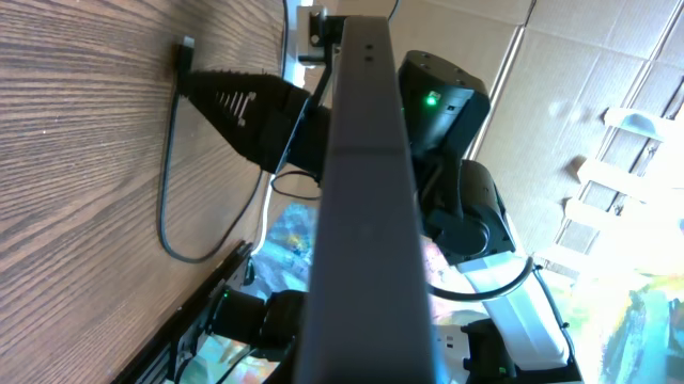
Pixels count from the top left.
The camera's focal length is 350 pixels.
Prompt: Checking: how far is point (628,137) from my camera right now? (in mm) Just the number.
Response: 872

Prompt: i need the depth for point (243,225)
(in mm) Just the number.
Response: 591

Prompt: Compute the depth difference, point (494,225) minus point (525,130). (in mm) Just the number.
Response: -623

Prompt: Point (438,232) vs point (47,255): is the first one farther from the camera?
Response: yes

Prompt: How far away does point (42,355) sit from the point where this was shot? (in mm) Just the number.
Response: 231

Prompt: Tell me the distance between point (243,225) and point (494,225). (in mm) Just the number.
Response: 429

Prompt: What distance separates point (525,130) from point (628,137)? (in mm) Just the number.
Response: 253

